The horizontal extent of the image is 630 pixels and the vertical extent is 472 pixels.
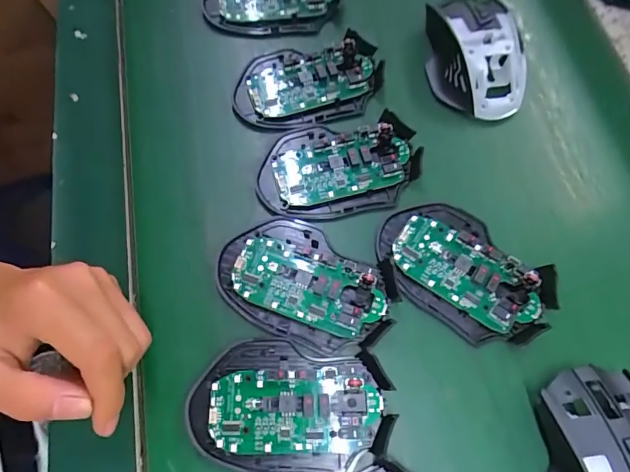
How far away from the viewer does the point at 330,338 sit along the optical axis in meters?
0.279

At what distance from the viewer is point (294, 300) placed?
0.283 m

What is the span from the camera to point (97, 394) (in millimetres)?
216

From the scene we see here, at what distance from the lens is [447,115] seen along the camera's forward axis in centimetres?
34.6

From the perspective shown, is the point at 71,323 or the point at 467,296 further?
the point at 467,296

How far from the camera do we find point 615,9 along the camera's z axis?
39.3cm

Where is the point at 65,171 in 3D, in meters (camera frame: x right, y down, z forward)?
(-0.191, -0.049, 0.342)

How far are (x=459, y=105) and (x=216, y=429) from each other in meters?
0.281

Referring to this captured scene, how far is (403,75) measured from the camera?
0.349 meters

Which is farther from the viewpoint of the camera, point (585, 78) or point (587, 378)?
point (585, 78)

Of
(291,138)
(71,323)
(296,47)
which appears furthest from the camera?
(296,47)

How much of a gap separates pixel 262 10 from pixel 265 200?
179 mm

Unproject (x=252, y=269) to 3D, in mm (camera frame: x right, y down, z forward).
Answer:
(-40, 22, 290)

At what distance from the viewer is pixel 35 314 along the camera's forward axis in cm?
21.3

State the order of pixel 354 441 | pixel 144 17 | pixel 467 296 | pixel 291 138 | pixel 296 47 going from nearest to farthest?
pixel 354 441, pixel 467 296, pixel 291 138, pixel 296 47, pixel 144 17

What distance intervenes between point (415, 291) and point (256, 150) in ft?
0.491

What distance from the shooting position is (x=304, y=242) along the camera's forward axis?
0.988 ft

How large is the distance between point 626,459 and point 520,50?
27.4 cm

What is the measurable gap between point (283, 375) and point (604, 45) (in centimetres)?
37.4

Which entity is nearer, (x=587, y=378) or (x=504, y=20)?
(x=587, y=378)

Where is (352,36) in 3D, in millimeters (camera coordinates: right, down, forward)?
(29, -155, 347)

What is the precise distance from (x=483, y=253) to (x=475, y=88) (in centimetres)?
13.0

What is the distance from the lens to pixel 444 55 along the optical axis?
0.343 metres
